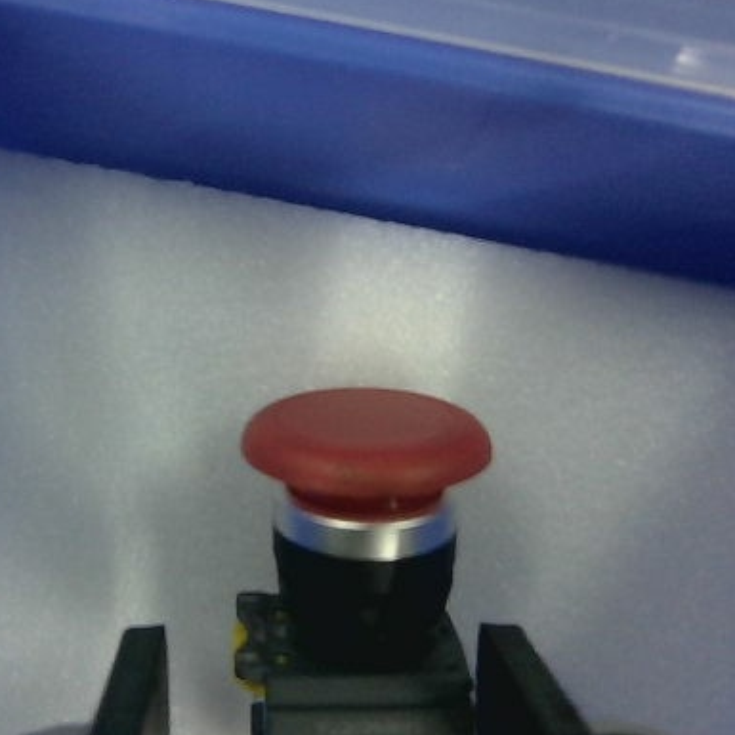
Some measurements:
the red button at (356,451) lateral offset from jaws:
right by 3 mm
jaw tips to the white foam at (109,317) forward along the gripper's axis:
7 mm
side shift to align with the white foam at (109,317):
left by 38 mm
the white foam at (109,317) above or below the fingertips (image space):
above
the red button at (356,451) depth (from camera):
129 mm
